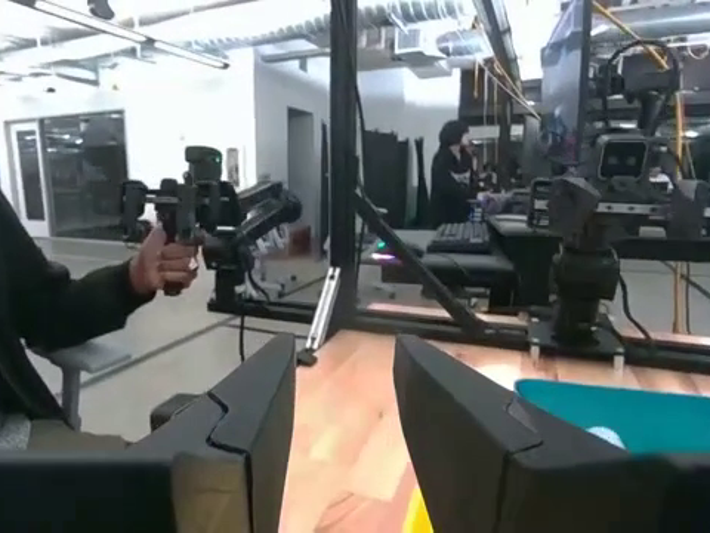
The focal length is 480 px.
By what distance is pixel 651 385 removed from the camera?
2.098ft

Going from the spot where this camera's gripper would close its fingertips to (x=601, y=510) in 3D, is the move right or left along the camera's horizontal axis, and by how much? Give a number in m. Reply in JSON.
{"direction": "right", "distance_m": 0.024}

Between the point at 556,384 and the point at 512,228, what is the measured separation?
2.312 feet

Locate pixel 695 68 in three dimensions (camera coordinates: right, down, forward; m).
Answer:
(3.120, -1.819, 4.716)

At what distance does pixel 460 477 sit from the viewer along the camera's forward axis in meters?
0.08

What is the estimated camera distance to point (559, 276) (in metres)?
0.72

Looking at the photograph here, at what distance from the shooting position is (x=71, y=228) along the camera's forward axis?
485.8 centimetres

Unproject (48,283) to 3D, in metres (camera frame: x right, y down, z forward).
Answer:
(-0.432, 0.024, 0.632)

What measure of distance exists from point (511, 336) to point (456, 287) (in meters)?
0.36

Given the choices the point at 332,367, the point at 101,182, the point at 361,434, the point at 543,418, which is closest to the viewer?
the point at 543,418

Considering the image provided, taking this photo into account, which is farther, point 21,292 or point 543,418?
point 21,292

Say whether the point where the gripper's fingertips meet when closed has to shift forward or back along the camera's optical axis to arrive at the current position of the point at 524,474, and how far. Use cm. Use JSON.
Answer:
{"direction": "back", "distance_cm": 5.0}

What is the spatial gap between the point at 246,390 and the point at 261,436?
1.3 centimetres

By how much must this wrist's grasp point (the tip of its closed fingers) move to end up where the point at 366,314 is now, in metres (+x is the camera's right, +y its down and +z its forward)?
(0.017, 0.067, 0.753)

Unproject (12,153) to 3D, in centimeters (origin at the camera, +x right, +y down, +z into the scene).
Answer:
(-353.6, -117.2, 459.6)

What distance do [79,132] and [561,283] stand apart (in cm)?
534.4

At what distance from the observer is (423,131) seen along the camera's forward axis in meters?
4.84

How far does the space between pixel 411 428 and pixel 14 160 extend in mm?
5843

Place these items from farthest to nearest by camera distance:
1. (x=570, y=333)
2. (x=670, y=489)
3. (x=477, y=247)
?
(x=477, y=247) > (x=570, y=333) > (x=670, y=489)

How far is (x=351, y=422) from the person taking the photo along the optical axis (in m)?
0.52

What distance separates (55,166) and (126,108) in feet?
3.15

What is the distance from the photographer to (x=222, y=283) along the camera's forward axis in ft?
3.06

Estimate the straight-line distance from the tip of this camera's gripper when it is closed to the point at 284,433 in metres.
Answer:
0.03

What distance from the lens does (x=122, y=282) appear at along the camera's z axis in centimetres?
64.5

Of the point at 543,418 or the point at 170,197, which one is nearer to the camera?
the point at 543,418

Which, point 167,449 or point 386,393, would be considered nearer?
point 167,449

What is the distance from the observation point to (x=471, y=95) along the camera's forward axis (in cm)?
483.4
